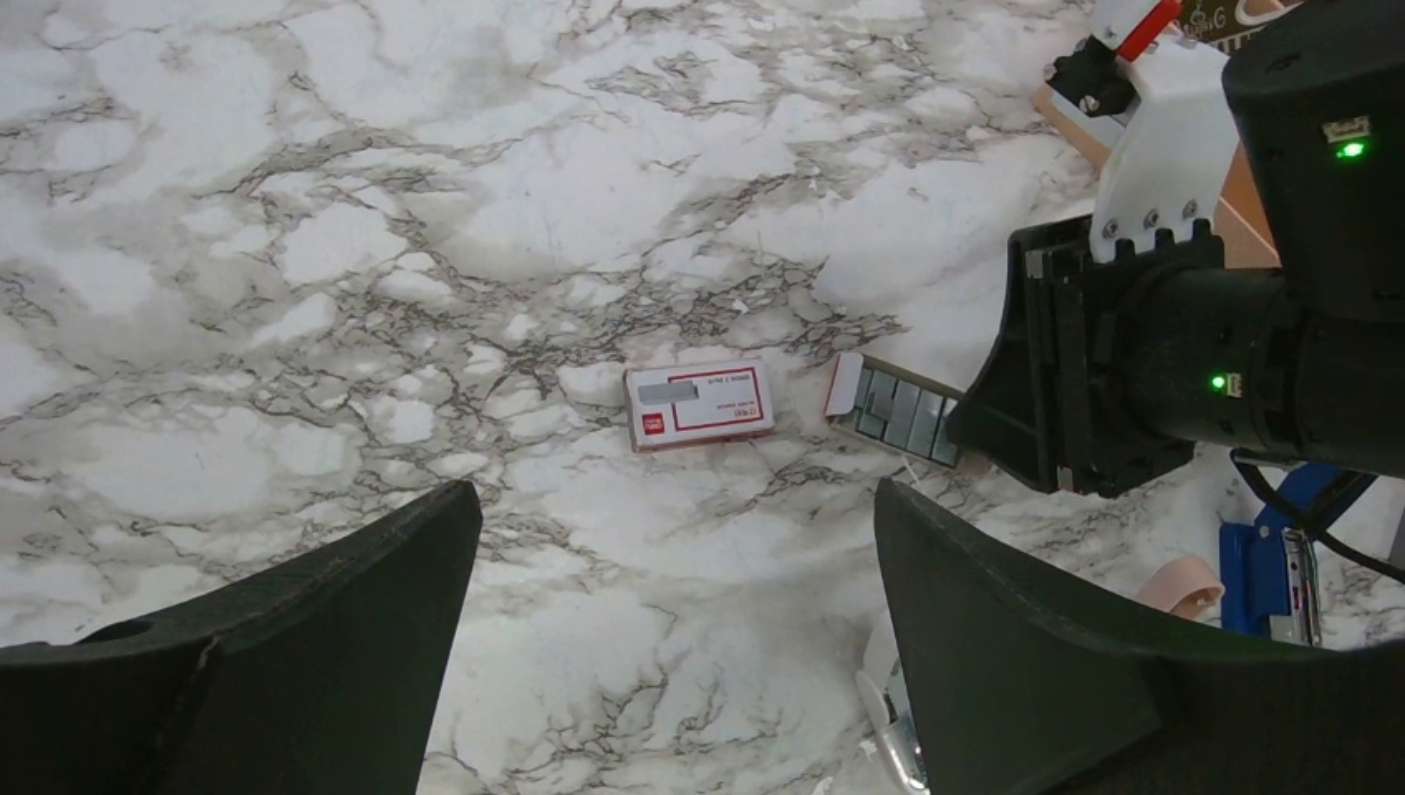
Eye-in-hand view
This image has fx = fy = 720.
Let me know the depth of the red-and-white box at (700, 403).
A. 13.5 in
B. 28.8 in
A. 13.5 in
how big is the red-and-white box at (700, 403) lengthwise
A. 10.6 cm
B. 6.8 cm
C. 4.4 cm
B. 6.8 cm
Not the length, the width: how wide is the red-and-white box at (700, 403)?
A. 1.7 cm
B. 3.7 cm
B. 3.7 cm
